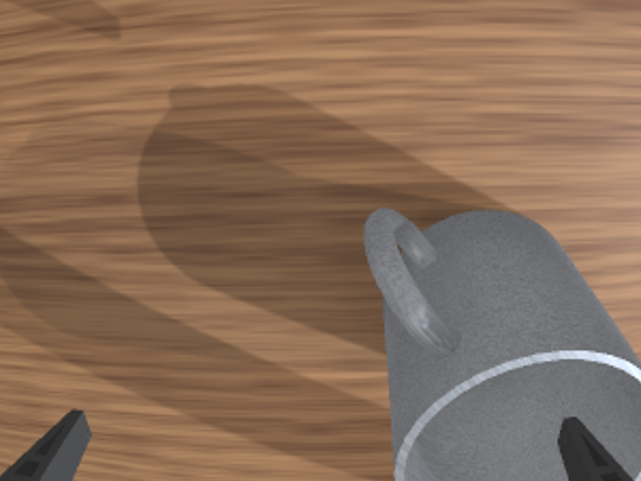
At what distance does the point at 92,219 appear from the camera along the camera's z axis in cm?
26.1

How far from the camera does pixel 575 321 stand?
0.166 meters

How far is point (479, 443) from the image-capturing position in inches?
9.31

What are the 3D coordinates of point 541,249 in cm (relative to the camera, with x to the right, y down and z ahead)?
(8.5, 0.4, 21.5)

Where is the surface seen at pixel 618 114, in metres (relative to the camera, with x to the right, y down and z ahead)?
(0.127, -0.053, 0.225)

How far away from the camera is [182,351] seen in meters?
0.288

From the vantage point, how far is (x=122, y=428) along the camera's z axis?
1.033ft

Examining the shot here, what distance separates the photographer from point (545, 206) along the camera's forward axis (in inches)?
9.64

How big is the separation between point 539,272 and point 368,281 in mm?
89

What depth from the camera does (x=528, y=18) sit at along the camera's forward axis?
212mm

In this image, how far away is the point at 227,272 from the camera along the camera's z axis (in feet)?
0.877
